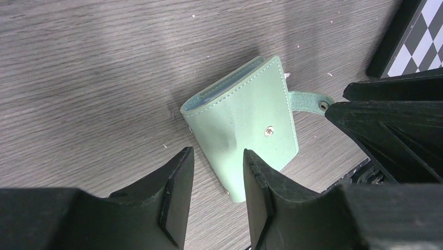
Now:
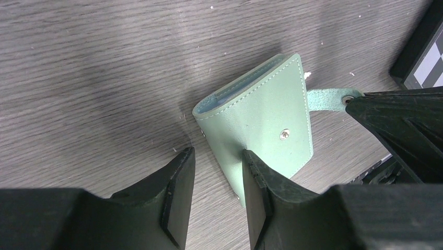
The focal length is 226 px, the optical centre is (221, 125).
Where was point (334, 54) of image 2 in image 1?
[310, 56]
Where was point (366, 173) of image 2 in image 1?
[354, 171]
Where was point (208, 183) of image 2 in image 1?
[198, 178]
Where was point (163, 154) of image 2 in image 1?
[154, 150]
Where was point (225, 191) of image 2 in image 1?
[216, 187]
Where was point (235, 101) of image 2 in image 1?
[219, 100]
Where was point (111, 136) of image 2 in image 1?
[105, 133]
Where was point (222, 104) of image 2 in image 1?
[207, 103]
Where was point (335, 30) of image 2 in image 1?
[310, 35]
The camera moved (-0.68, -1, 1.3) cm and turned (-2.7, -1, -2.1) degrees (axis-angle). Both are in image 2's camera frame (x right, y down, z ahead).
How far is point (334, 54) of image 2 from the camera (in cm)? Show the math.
Same point in image 1: (310, 56)
Lens distortion: small
Corrected for the turn = (310, 56) rotated by (2.7, 1, 2.1) degrees = (319, 47)
Shift in x = 319 - 334 = -15 px
Pixels from centre = 319 - 221 = 98 px
Depth = (focal length * move right - pixels from centre * move ahead) / shift = (226 * (-0.68) - 98 * 1.3) / (-15) = (-153.68 - 127.4) / (-15) = -281.08 / (-15) = 18.7 cm
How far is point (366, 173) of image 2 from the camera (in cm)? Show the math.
Same point in image 1: (354, 171)
Lens distortion: small
Corrected for the turn = (354, 171) rotated by (2.7, 1, 2.1) degrees = (357, 165)
Shift in x = 357 - 366 = -9 px, too small to triangulate
Estimated depth ≈ 34.6 cm
